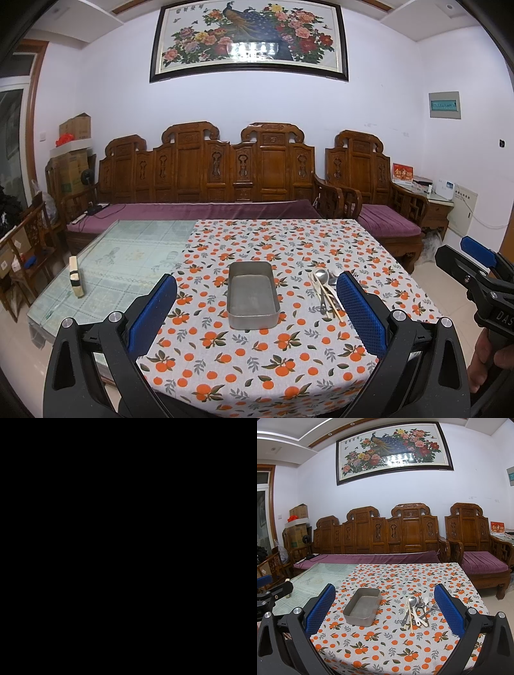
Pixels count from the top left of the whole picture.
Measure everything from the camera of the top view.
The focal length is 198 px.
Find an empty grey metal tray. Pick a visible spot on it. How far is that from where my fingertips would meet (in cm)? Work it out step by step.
Where the fingertips would meet: pixel (256, 270), depth ~ 13.1 cm
Empty grey metal tray: pixel (252, 321), depth ~ 39.8 cm
Ahead = object depth - fingertip depth = 39.8 - 13.1 = 26.7 cm
Right of the fingertips ~ -0.9 cm
Down from the fingertips ~ 19.5 cm
Distance = sqrt(ahead**2 + right**2 + down**2) = sqrt(26.7**2 + (-0.9)**2 + 19.5**2) = 33.1 cm
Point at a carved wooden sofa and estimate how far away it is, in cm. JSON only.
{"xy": [209, 180], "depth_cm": 157.8}
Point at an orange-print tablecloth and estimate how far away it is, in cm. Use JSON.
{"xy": [257, 360], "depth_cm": 33.2}
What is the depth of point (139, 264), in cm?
62.3
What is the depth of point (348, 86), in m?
1.358
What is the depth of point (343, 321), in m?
0.414
